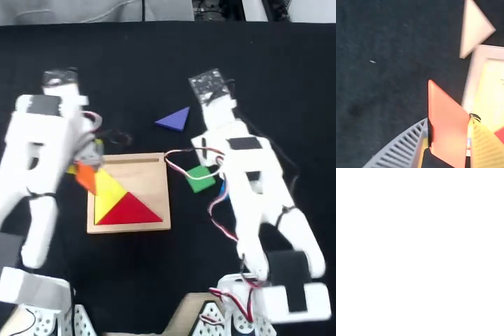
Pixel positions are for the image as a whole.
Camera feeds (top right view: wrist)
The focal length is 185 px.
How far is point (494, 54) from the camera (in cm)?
16.2
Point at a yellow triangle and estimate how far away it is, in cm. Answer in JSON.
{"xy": [502, 115], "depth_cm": 18.6}
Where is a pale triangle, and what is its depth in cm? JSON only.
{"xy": [474, 26], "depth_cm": 15.4}
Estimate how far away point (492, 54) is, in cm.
16.2
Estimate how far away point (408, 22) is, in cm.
15.1
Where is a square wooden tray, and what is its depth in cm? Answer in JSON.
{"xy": [480, 52], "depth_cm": 16.2}
